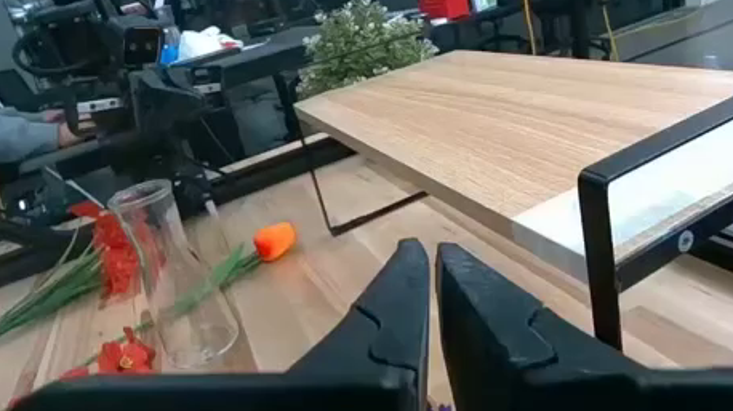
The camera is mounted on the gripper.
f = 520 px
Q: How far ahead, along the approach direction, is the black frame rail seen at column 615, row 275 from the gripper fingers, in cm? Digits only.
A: 5
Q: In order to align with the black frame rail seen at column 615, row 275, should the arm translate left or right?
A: right
